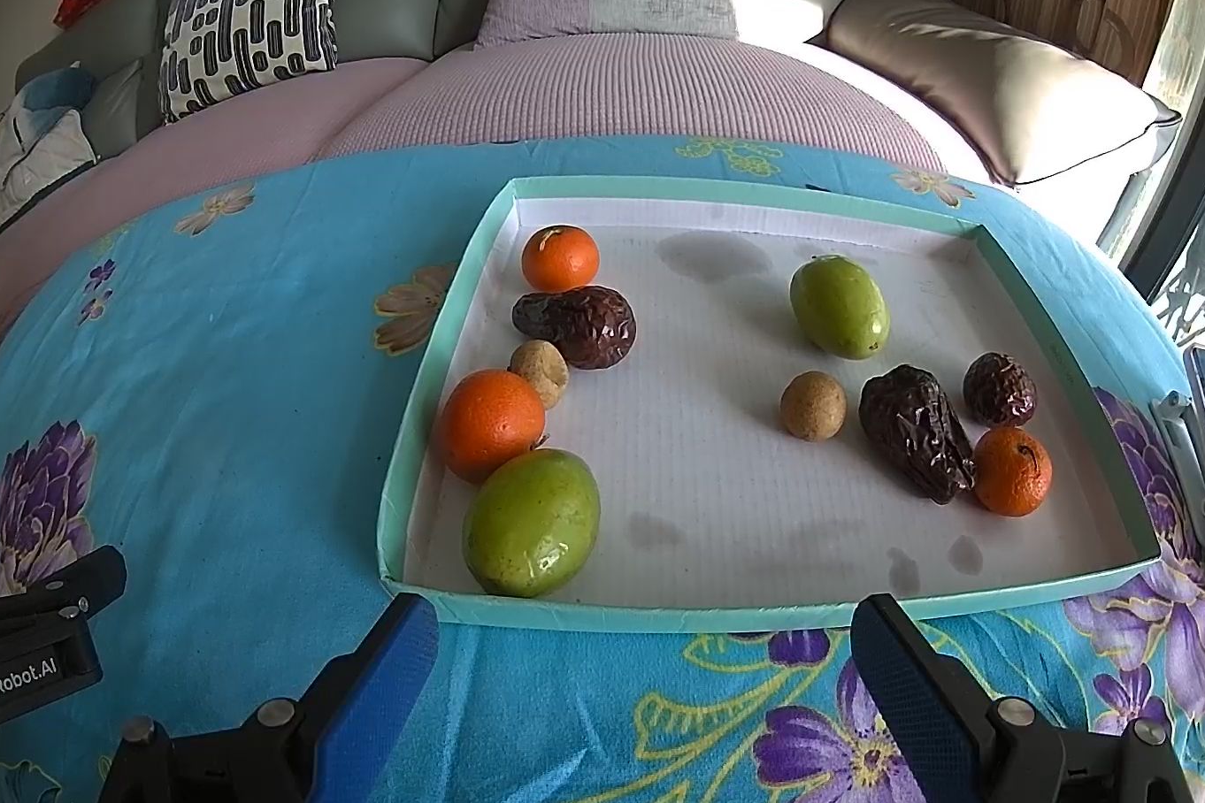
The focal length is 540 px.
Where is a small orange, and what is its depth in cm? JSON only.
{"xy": [562, 255], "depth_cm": 23.2}
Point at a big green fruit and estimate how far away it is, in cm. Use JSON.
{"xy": [533, 522], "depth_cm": 14.7}
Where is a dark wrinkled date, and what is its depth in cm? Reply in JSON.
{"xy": [906, 414], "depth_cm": 18.0}
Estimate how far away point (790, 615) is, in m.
0.143
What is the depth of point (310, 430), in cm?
20.3
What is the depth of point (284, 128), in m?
0.473
